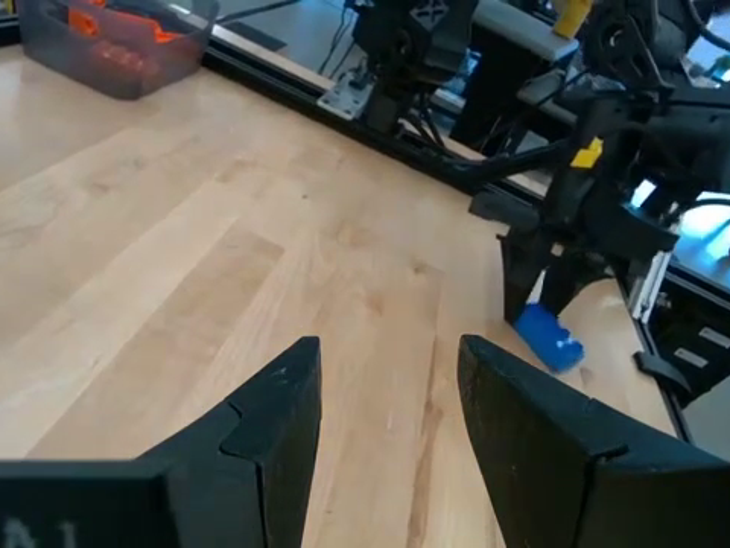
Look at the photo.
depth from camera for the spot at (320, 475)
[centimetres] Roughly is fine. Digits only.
27
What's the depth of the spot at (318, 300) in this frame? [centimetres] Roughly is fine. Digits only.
38
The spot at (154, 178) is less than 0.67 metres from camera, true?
Yes
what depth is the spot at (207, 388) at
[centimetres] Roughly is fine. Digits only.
28
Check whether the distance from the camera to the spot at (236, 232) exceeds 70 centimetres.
No
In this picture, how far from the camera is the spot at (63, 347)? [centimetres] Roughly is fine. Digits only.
26
